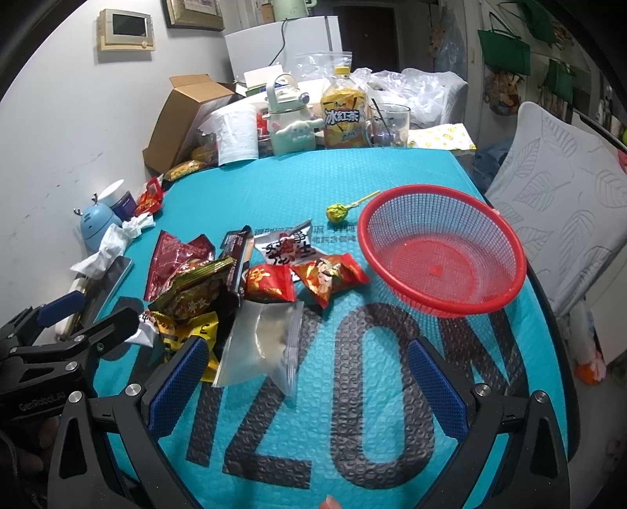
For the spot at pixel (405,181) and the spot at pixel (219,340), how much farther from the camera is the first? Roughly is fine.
~5 inches.
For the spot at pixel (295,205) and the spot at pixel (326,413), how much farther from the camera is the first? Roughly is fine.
~7 inches.
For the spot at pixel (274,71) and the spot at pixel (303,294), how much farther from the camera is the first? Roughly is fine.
~13 inches.
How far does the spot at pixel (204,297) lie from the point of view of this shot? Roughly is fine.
~8 inches.
